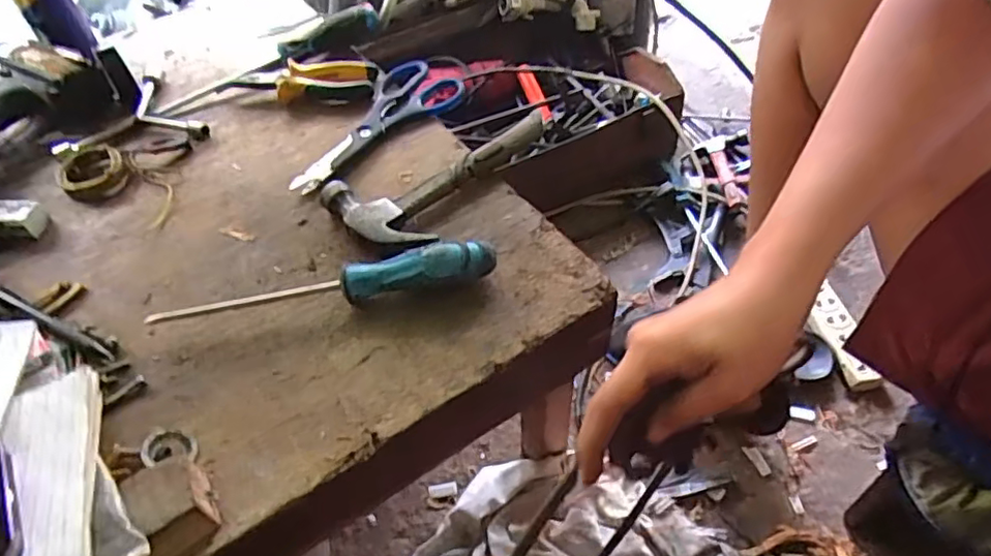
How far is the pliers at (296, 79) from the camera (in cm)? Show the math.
Opposite edges: (215, 88), (372, 87)
Real size parallel to the image plane ≈ 15.9 cm
Apparent size = sqrt((372 - 215)^2 + (88 - 87)^2) = 157 px
Focal length ≈ 620 px
Depth = focal length * real size / apparent size = 620 * 15.9 / 157 = 62.8 cm
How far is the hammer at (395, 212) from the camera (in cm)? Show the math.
Opposite edges: (319, 201), (548, 122)
Real size parallel to the image plane ≈ 20.8 cm
Apparent size = sqrt((548 - 319)^2 + (201 - 122)^2) = 242 px
Depth = focal length * real size / apparent size = 620 * 20.8 / 242 = 53.3 cm
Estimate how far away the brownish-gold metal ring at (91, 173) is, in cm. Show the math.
Opposite edges: (57, 174), (133, 173)
Real size parallel to the image plane ≈ 6.8 cm
Apparent size = sqrt((133 - 57)^2 + (174 - 173)^2) = 76 px
Depth = focal length * real size / apparent size = 620 * 6.8 / 76 = 55.5 cm
